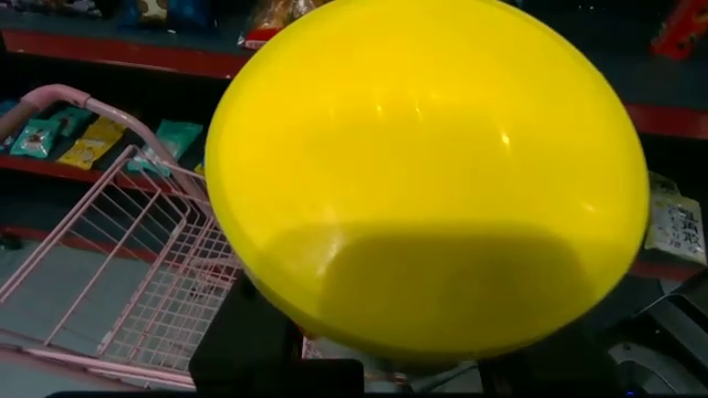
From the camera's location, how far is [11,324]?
1331mm

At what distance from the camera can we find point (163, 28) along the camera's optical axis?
665 mm

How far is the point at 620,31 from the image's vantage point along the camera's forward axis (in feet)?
2.239

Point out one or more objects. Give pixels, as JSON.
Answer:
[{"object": "yellow-lidded can", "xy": [426, 166]}]

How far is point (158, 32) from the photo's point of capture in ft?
2.181

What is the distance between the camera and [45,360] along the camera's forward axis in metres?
0.503

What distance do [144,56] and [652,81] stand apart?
89.4 centimetres

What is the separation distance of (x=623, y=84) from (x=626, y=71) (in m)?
0.037

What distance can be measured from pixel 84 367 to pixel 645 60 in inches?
41.65

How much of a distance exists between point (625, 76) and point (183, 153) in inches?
40.42

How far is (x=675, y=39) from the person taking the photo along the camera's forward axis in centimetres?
62.6

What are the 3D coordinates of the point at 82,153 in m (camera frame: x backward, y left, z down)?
(-1.003, 0.778, -0.144)

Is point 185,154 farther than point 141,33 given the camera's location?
Yes

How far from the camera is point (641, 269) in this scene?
86.5 centimetres

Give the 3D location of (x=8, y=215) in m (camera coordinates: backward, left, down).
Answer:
(-1.384, 1.366, 0.043)

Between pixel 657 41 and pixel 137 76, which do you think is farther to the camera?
pixel 137 76

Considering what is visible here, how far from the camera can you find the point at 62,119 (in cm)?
106.5
